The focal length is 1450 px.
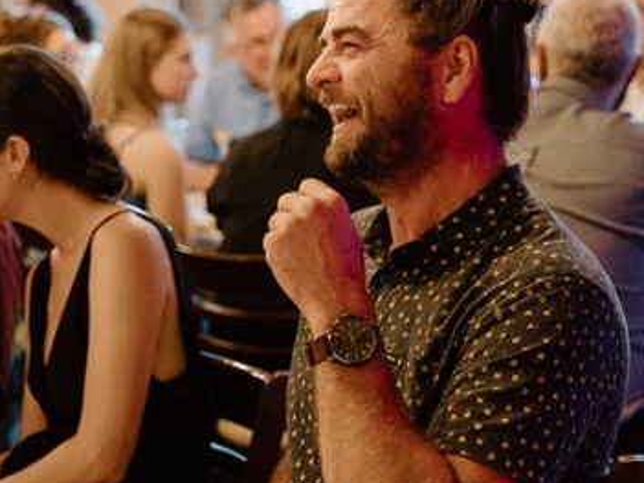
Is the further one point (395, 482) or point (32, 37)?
point (32, 37)

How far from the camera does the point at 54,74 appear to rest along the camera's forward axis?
8.89ft

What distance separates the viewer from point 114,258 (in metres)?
2.56

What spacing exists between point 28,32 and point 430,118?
3465 mm

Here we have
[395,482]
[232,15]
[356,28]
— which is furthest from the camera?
[232,15]

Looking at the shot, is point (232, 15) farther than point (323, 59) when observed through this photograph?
Yes

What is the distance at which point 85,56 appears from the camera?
6362 mm

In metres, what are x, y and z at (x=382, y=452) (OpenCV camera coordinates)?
(0.07, 0.24, 1.66)

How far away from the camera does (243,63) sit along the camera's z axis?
650 centimetres

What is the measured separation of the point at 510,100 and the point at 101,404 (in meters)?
0.96

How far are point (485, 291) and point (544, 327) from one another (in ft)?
0.37

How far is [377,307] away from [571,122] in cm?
154

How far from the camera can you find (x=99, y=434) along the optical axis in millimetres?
2516

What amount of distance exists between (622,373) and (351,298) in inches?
14.1

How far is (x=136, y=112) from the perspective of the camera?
4.80 m

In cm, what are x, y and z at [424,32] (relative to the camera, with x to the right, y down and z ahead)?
(13, -27, 192)

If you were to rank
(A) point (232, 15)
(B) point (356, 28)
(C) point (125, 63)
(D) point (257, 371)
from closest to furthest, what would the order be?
(B) point (356, 28)
(D) point (257, 371)
(C) point (125, 63)
(A) point (232, 15)

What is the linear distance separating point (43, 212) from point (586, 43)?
147 cm

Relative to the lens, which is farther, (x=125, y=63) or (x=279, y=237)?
(x=125, y=63)

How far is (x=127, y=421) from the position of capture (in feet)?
8.30

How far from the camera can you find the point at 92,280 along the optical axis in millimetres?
2565

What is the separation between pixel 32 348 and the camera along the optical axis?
275 cm

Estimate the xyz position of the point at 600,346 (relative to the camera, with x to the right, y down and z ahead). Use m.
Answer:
(0.34, 0.13, 1.77)
